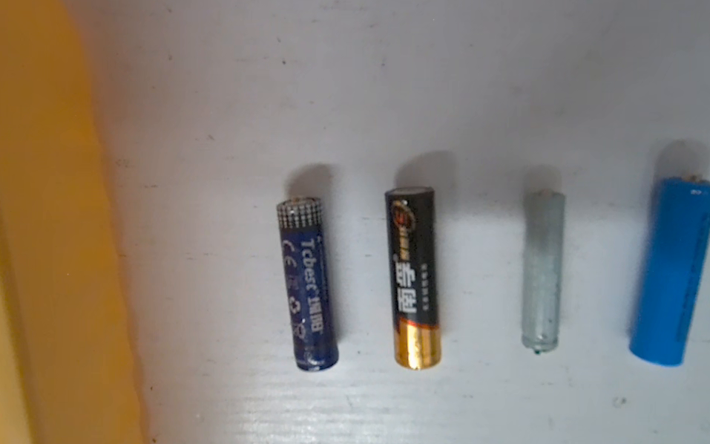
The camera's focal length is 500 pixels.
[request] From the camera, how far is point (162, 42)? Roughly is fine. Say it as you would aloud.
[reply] fourteen centimetres
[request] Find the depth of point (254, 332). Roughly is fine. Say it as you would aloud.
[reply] sixteen centimetres
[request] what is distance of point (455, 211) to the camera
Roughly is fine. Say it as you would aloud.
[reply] fifteen centimetres
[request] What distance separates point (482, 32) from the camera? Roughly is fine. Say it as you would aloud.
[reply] fourteen centimetres
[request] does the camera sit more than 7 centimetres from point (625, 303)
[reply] yes
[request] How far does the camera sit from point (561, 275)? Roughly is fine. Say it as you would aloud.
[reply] fifteen centimetres
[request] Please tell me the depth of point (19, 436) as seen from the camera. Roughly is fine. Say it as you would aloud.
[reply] nine centimetres
